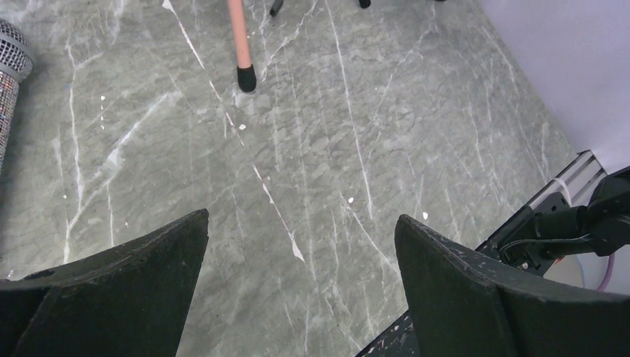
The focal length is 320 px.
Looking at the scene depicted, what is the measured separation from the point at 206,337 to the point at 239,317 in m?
0.030

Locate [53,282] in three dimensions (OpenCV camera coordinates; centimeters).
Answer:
(-5.5, 2.1, 6.6)

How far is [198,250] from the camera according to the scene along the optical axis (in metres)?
0.138

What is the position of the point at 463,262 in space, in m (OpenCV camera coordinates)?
(0.042, 0.023, 0.089)

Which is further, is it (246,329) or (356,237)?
(356,237)

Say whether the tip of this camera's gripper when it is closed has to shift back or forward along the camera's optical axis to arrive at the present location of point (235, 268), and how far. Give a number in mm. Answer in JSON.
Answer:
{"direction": "forward", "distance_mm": 139}

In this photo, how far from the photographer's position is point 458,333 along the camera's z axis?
3.29 inches

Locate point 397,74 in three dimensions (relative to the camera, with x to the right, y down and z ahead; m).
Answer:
(0.123, -0.156, 0.469)

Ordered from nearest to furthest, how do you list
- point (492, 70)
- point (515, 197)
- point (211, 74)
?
point (211, 74) → point (515, 197) → point (492, 70)

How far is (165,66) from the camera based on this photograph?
32.5 centimetres

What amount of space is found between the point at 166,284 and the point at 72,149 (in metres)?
0.229

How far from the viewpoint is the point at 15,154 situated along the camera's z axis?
24.9 cm

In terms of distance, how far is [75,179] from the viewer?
0.260 meters

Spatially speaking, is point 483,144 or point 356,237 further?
point 483,144

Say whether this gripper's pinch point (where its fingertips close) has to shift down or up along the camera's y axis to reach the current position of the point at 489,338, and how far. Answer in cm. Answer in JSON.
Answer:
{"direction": "down", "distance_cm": 1.7}

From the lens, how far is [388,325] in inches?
13.06

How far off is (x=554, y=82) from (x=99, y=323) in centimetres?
79.4

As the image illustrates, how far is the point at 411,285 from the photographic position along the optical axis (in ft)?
0.399

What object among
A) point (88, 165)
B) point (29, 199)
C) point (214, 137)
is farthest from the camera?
point (214, 137)

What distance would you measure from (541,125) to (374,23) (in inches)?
14.65

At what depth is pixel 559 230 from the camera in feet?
1.405

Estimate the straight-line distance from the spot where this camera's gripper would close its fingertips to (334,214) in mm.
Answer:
202

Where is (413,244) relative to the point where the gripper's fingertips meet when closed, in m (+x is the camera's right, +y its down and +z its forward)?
(0.043, 0.007, -0.029)

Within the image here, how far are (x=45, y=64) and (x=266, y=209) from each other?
0.233 m

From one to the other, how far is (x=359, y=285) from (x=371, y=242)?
50mm

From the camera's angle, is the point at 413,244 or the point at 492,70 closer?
the point at 413,244

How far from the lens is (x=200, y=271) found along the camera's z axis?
27.6 cm
